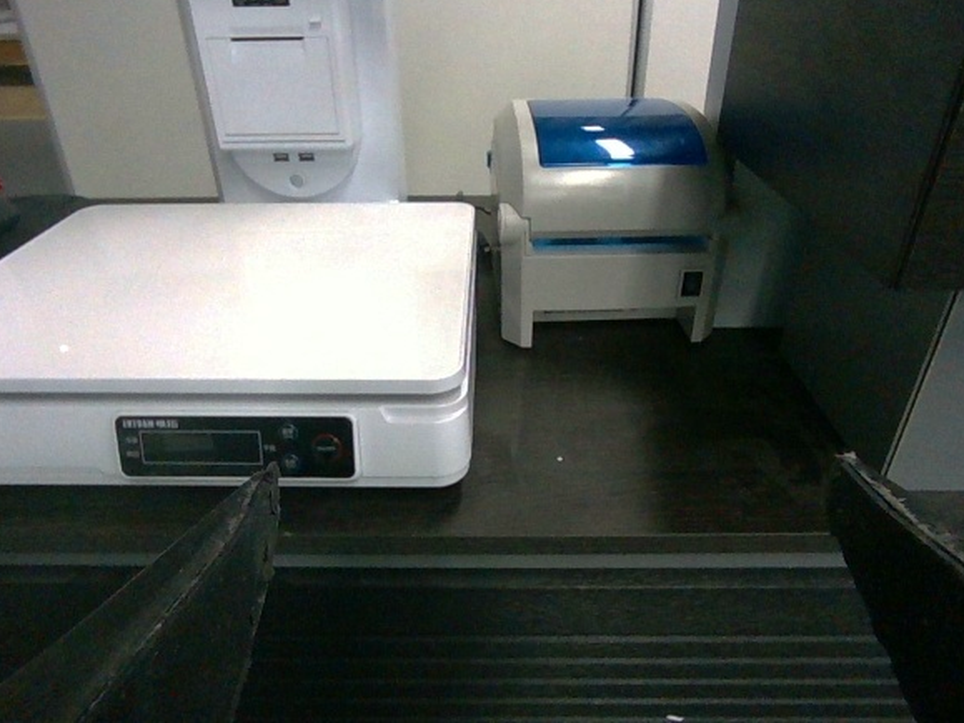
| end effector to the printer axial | 397 millimetres |
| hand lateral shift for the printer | Right by 77 millimetres |
